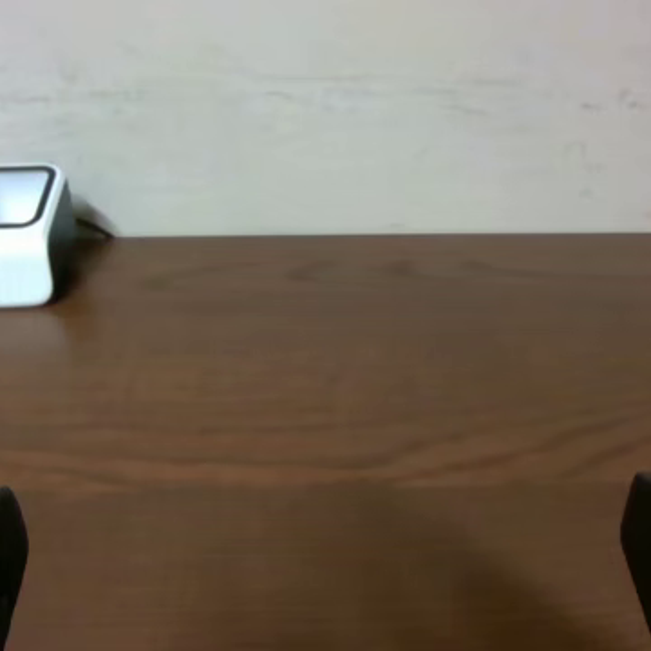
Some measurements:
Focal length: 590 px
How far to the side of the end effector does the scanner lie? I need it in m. left by 0.244
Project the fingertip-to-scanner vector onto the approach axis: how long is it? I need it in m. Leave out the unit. 0.370
